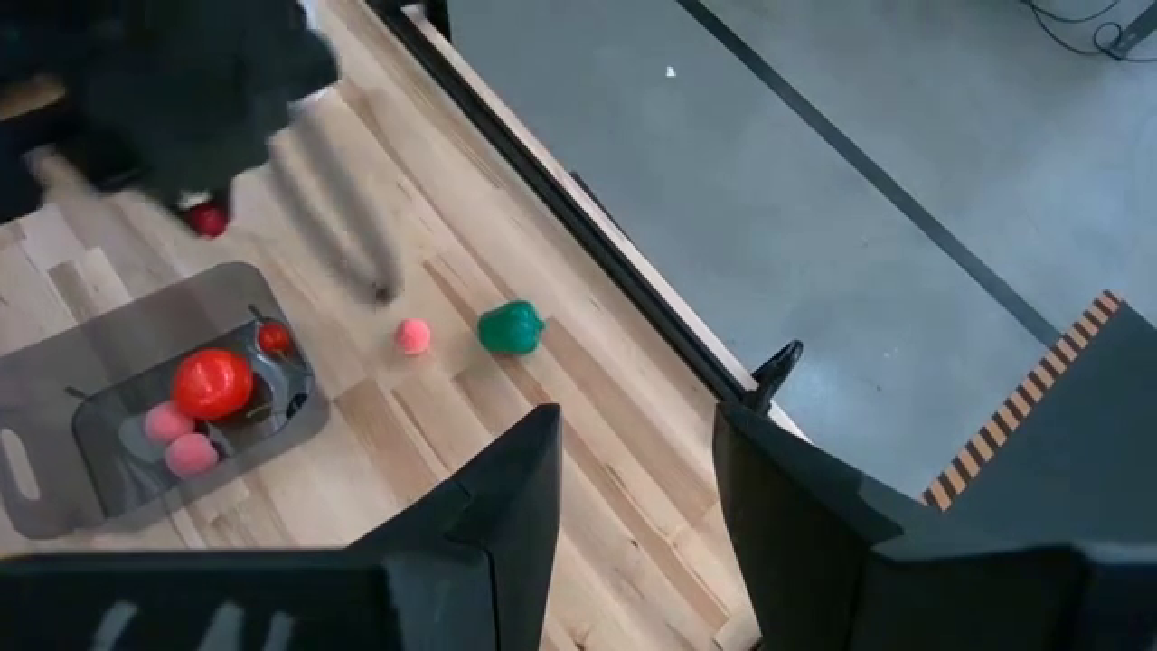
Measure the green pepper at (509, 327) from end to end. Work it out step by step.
Physical span ≈ 5.8 cm
Endpoints: (478, 327), (543, 327)
Span in the image = 543 − 478 = 65 px
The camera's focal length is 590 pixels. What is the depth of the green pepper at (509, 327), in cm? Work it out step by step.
Distance from the camera = focal length × physical span ÷ span in the image = 590 × 5.8 ÷ 65 = 52.6 cm
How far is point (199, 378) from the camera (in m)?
0.45
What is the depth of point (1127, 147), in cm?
207.3
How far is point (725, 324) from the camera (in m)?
1.58
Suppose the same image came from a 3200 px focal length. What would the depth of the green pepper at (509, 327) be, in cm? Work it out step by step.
Distance from the camera = focal length × physical span ÷ span in the image = 3200 × 5.8 ÷ 65 = 285.5 cm
